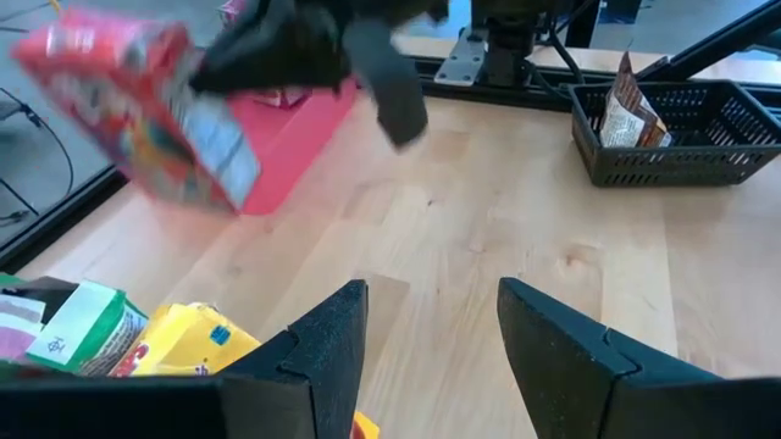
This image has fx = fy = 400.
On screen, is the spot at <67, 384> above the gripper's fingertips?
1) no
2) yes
1) no

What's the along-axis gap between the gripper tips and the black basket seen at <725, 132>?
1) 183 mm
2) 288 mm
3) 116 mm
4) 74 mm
2) 288 mm

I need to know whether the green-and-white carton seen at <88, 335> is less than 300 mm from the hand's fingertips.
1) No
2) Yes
2) Yes

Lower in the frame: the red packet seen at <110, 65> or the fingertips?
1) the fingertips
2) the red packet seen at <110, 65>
1) the fingertips

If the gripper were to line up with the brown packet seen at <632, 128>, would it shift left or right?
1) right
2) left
1) right

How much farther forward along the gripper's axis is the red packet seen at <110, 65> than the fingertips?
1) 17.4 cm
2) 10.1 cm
2) 10.1 cm

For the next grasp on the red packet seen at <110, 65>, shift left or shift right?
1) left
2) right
1) left

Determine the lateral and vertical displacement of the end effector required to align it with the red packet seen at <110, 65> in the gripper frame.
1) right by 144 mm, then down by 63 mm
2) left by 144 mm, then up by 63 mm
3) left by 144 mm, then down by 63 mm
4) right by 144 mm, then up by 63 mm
2) left by 144 mm, then up by 63 mm

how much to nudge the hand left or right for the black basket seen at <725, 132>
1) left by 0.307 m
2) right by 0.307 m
2) right by 0.307 m

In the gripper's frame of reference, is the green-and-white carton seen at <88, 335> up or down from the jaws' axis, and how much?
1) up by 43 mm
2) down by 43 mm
2) down by 43 mm

